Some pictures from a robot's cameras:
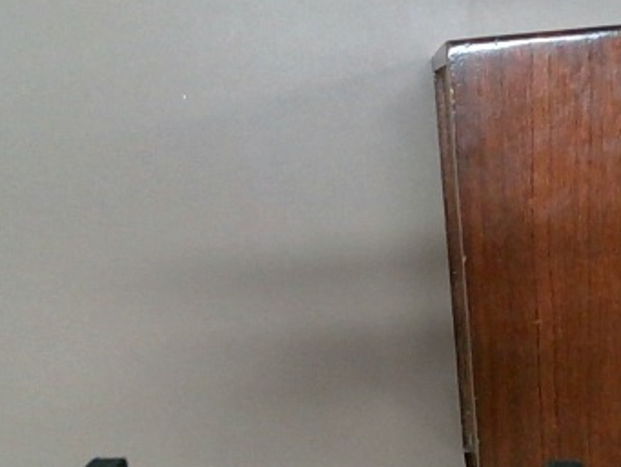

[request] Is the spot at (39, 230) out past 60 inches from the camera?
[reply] no
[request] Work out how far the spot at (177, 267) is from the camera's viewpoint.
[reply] 24.0 inches
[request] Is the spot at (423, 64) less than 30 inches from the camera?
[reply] yes
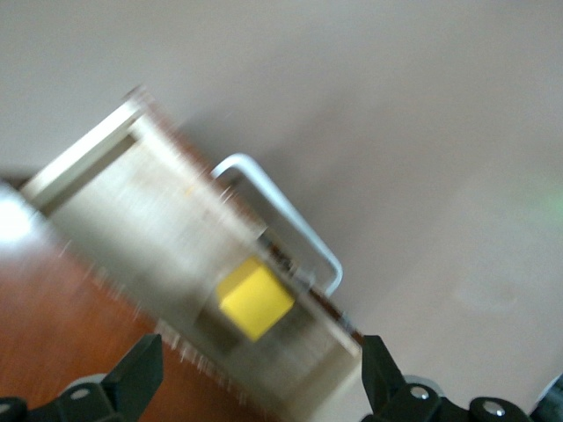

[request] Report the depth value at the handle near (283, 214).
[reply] 18.7 inches
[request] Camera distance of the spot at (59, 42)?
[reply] 14.9 inches
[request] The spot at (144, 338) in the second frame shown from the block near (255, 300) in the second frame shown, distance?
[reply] 6.3 inches
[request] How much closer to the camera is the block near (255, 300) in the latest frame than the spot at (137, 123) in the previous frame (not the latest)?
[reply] 11.5 inches
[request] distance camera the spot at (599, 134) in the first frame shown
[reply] 13.6 inches
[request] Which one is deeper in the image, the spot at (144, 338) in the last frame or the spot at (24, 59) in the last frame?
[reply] the spot at (24, 59) in the last frame
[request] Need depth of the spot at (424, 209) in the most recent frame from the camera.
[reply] 21.3 inches
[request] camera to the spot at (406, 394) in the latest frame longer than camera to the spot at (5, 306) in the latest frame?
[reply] no
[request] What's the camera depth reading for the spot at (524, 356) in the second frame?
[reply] 25.3 inches
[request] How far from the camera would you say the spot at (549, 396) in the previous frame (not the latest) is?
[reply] 14.8 inches
